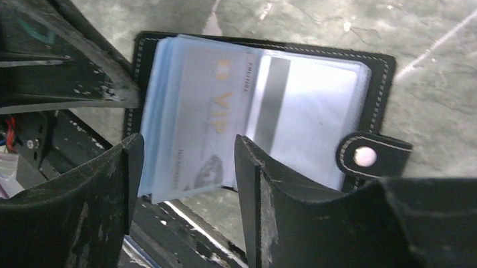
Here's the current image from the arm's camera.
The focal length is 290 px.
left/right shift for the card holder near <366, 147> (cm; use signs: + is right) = +9.4
